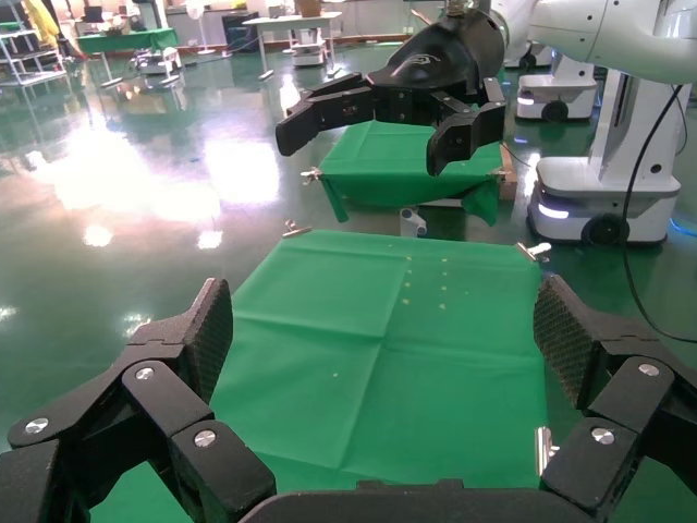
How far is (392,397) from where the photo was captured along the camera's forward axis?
73.4 centimetres

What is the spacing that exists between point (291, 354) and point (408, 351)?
203 mm

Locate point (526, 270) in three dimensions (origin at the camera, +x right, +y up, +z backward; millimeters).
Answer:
(391, -21, -1038)

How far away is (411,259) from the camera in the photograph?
1.071 m

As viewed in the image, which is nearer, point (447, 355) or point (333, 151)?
point (447, 355)

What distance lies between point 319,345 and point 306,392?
0.108m

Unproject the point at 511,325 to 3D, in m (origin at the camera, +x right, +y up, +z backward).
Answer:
(0.305, -0.120, -0.885)

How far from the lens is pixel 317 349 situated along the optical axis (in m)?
0.826

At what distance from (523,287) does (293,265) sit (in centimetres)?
49.5

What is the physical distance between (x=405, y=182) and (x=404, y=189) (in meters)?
0.025

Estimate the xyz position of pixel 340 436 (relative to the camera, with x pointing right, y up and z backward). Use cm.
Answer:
(-1.2, -25.0, -67.4)

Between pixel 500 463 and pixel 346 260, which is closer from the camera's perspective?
pixel 500 463

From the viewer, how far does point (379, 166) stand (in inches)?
63.81

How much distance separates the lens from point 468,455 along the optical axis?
647 mm

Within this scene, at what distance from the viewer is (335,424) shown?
69.1 cm

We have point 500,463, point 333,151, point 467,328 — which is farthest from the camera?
point 333,151

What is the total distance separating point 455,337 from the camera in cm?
85.5

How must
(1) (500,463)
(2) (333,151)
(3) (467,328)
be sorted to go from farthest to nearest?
(2) (333,151), (3) (467,328), (1) (500,463)

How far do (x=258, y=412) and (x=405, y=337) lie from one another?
0.961 feet

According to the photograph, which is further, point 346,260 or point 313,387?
point 346,260

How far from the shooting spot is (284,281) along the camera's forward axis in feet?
3.284

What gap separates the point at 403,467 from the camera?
2.069 feet

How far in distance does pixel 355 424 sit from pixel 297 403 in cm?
9.7
